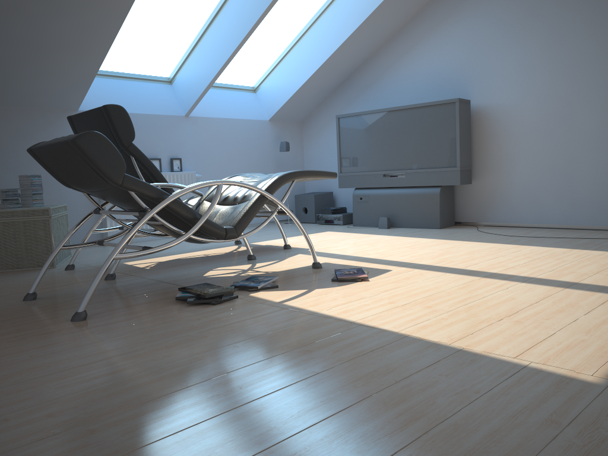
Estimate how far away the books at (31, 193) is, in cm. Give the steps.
Edges: (31, 174), (31, 207)
Real size ≈ 29.7 cm
Size in the image = 207 - 174 = 33 px
Focal length ≈ 530 px
Depth = focal length · real size / size in the image = 530 · 29.7 / 33 = 477.0 cm
